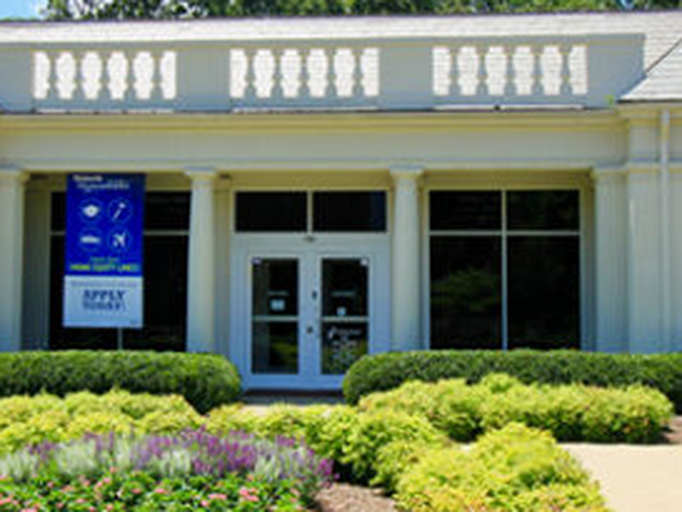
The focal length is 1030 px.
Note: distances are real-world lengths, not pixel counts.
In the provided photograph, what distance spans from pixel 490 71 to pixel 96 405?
30.4 feet

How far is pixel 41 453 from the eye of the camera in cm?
850

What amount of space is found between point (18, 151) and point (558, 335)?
31.7 ft

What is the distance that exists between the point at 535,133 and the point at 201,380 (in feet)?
21.6

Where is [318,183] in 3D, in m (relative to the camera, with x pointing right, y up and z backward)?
(-0.40, 1.29, -18.23)

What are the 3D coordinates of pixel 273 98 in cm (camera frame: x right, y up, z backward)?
(-111, 259, -1681)

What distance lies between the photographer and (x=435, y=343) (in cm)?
1791

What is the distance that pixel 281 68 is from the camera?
16882 mm

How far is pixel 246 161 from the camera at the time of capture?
16.8 m

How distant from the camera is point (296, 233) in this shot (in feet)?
59.7

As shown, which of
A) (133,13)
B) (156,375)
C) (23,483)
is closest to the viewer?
(23,483)

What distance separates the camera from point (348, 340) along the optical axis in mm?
18031

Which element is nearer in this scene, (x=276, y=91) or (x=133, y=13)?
(x=276, y=91)

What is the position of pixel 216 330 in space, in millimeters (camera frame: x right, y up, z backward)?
(-2184, -1305, -17978)

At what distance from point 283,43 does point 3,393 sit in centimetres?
693

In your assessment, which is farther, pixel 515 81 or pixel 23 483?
pixel 515 81

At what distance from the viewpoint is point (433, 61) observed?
16.7 m

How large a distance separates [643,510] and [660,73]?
9421mm

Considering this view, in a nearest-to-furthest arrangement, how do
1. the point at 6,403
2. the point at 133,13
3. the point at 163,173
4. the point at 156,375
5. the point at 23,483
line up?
the point at 23,483 < the point at 6,403 < the point at 156,375 < the point at 163,173 < the point at 133,13

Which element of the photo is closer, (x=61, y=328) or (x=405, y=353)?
(x=405, y=353)

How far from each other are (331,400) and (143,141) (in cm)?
525

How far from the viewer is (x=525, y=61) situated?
1704cm

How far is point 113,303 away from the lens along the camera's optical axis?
1697cm
